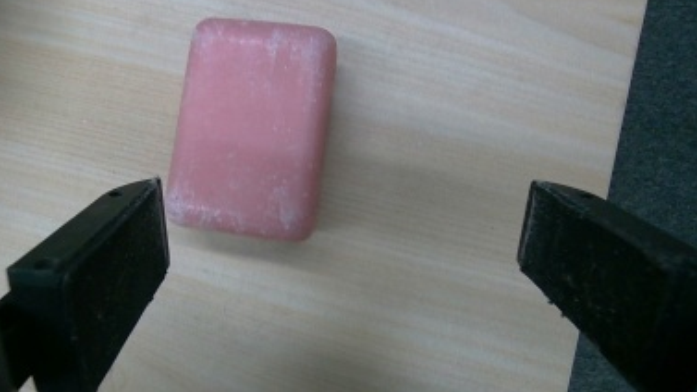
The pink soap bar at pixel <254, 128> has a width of 5 cm.
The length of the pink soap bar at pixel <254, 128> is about 7 cm.
